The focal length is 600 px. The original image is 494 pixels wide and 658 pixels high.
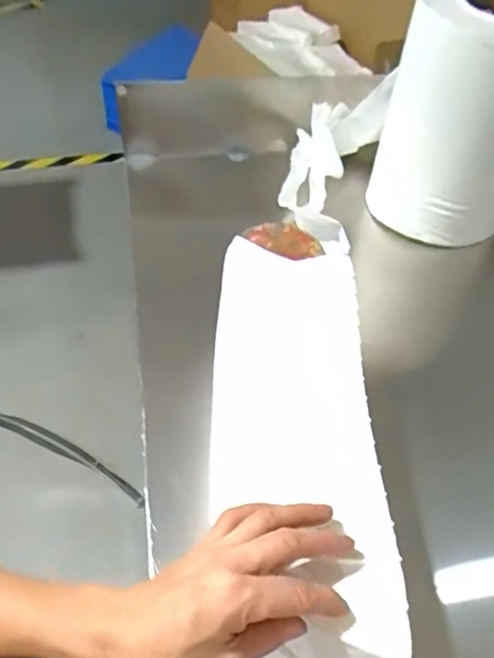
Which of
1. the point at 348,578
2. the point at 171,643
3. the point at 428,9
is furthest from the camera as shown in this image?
the point at 428,9

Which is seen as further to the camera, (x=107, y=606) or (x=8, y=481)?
(x=8, y=481)

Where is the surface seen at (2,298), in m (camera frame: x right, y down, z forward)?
(-0.754, -0.086, 1.873)

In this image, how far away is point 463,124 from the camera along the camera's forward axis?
641 mm

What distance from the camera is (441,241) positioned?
74.8 centimetres

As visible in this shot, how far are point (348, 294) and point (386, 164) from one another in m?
0.293

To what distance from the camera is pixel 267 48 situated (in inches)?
88.53

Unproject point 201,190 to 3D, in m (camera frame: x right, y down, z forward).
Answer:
(-0.062, -0.184, 0.854)

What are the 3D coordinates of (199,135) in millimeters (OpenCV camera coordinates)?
(-62, -247, 831)

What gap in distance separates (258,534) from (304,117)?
0.640 meters

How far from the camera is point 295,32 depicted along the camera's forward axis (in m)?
2.138

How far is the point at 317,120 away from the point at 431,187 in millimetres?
182

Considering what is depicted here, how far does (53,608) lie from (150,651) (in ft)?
0.206

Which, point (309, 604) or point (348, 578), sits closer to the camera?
point (309, 604)

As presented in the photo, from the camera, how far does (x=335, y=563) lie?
0.359m

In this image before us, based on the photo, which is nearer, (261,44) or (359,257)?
(359,257)

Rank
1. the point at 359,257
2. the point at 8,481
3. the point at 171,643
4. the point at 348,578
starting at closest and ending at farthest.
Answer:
the point at 171,643
the point at 348,578
the point at 359,257
the point at 8,481

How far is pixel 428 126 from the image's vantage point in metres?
0.666

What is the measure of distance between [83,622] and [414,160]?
0.587 metres

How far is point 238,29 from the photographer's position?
2.246 metres

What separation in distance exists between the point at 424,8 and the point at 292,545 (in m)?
0.547

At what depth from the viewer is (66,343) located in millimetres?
1901

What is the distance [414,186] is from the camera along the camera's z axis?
71.3 centimetres
